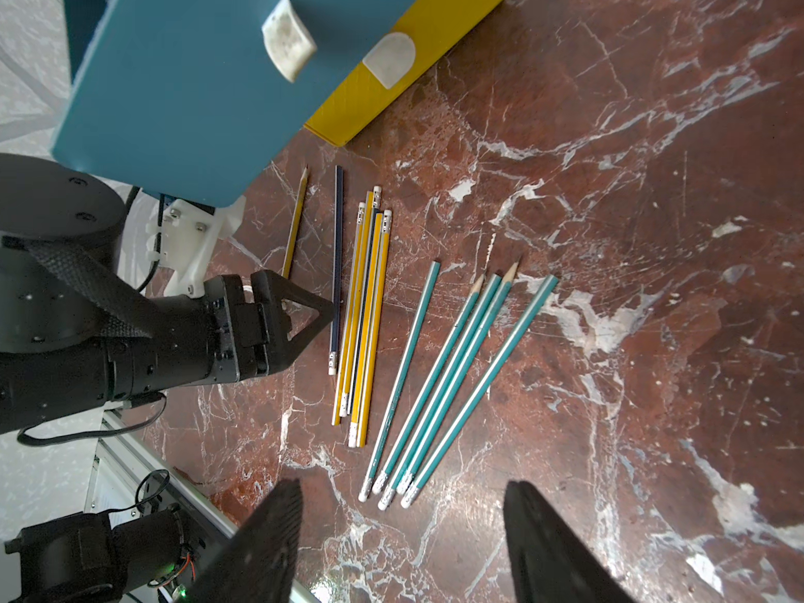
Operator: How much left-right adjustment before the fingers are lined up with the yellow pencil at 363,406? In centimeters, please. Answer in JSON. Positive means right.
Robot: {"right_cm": -3.4}
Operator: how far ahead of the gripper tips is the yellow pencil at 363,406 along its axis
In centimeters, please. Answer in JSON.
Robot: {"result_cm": 15.9}
